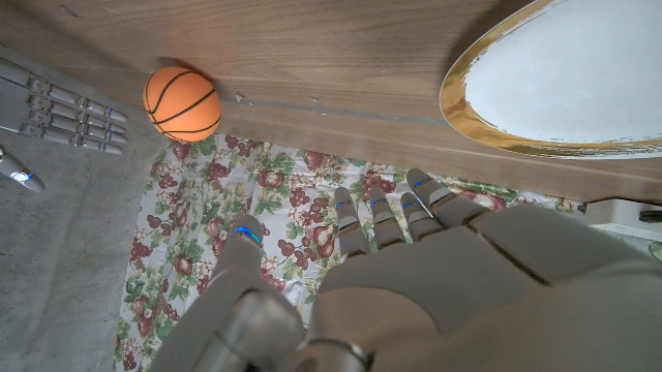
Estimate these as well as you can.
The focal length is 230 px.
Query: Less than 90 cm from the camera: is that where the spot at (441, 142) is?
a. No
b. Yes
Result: b. Yes
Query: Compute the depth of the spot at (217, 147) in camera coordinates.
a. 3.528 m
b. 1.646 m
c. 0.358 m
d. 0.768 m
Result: d. 0.768 m
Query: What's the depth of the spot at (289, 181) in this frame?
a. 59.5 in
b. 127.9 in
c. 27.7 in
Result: c. 27.7 in
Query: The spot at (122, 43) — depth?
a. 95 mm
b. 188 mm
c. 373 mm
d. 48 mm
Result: c. 373 mm
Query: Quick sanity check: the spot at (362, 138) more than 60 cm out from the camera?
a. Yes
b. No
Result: b. No
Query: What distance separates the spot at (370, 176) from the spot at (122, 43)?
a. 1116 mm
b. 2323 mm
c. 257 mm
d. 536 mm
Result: d. 536 mm
